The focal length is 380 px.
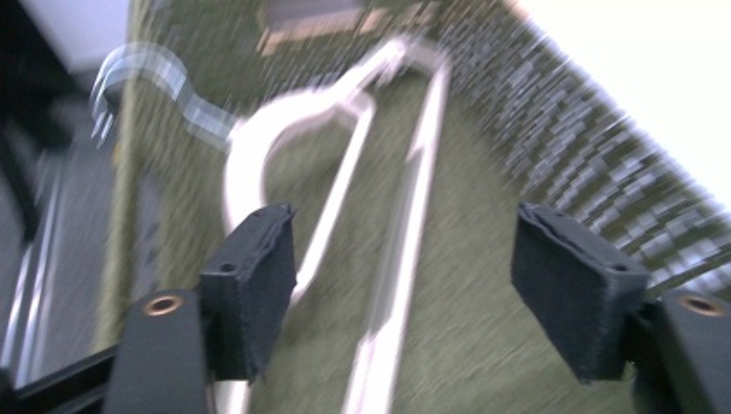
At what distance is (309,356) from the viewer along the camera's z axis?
239mm

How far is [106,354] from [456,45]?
35.5cm

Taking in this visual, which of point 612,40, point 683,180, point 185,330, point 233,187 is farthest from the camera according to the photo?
point 612,40

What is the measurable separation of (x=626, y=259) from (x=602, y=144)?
172 mm

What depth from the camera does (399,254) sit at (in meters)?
0.278

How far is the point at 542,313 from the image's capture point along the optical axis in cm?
9.0

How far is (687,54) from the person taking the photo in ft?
1.383

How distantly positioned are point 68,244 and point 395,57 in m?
1.154

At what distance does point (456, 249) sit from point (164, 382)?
9.83 inches

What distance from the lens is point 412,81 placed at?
0.379 meters

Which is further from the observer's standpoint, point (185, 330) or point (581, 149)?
point (581, 149)

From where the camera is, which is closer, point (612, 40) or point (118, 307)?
point (118, 307)

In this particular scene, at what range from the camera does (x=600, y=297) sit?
70 millimetres

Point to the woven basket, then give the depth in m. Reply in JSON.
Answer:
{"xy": [552, 163], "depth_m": 0.260}

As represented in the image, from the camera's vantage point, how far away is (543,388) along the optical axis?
0.747ft

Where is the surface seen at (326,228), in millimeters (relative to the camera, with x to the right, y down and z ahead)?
(-30, 16, 289)

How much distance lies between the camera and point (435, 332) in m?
0.247

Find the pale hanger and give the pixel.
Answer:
(350,156)

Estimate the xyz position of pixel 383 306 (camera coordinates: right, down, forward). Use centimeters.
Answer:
(1.2, 6.8, 25.7)
